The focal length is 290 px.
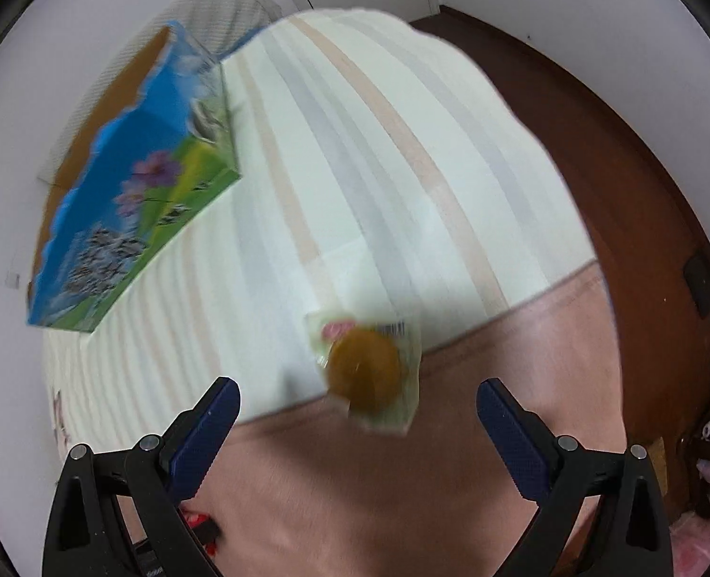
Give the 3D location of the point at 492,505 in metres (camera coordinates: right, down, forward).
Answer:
(0.080, 0.125, 0.121)

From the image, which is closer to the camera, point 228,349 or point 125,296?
point 228,349

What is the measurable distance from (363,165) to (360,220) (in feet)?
0.112

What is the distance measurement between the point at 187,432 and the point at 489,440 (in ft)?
0.463

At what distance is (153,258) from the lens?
0.715 ft

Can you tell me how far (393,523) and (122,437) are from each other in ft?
0.964

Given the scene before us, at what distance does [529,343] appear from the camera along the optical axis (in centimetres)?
13.0

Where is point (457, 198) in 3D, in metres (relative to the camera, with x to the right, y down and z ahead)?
(0.054, -0.048, 0.143)

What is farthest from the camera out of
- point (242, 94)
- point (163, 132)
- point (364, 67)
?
point (242, 94)

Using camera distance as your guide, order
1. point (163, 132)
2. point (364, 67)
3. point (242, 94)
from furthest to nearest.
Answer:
point (242, 94)
point (364, 67)
point (163, 132)

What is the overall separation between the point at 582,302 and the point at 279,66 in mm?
296

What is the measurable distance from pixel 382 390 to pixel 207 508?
19.3 cm

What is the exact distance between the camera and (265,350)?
16.0 centimetres

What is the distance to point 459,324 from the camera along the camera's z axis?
139mm

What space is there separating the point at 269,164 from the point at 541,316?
7.42 inches

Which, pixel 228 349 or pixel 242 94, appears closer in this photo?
pixel 228 349

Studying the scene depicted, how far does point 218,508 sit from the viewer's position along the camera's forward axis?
0.164 m

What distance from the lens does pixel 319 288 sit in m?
0.156

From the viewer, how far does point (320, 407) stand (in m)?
0.150

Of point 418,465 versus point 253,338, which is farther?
point 253,338

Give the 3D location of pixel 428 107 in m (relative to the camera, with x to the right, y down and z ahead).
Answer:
(0.044, -0.110, 0.150)

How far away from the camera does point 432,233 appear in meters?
0.145

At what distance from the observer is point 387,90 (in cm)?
15.8
